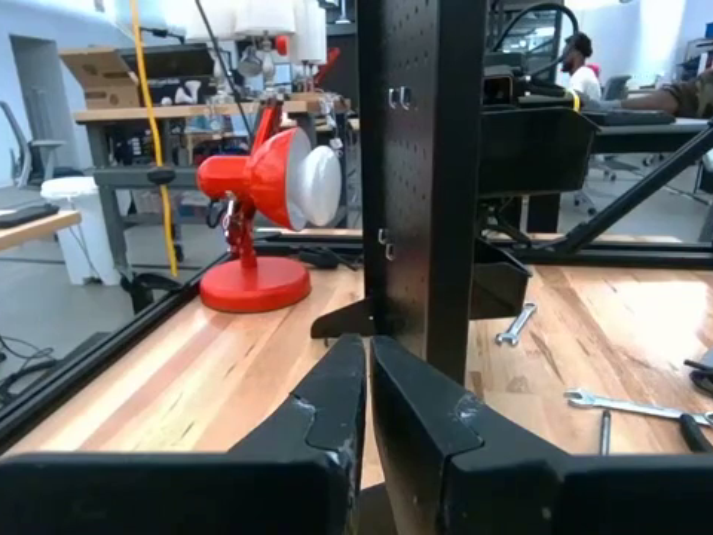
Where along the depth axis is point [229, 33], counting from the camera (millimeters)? 2057 millimeters
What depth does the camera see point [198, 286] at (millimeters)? 636 millimeters
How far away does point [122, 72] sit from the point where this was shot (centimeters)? 233.9 centimeters
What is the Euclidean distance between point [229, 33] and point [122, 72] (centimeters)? 68.3 centimeters
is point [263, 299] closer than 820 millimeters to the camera Yes
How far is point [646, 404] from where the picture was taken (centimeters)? 39.0 centimeters
